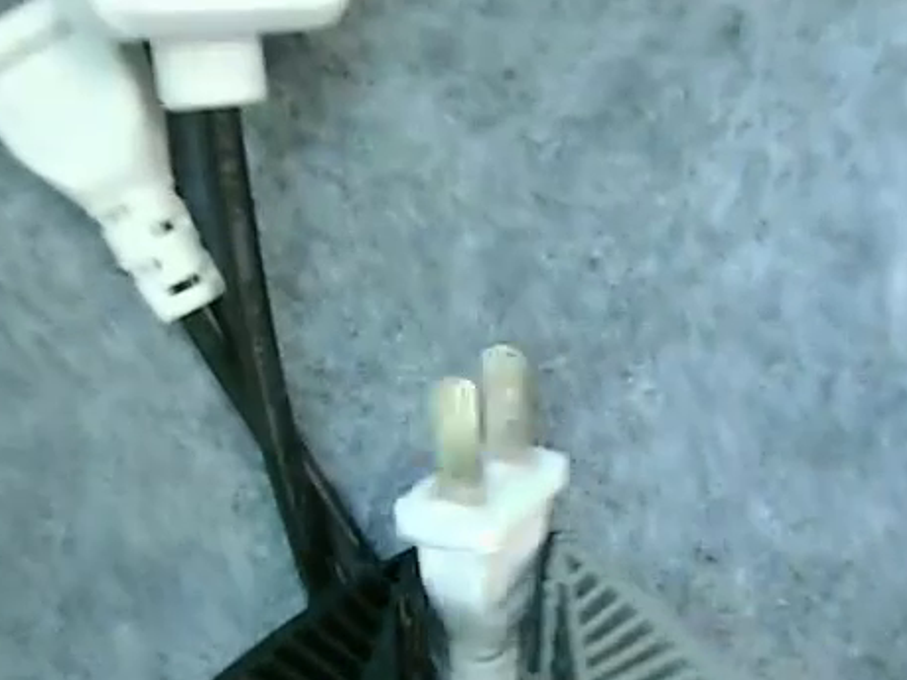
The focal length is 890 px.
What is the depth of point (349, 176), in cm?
11.0
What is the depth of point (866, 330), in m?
0.108
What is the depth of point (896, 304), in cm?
10.7
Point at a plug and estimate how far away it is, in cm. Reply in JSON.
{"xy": [478, 515], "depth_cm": 10.8}
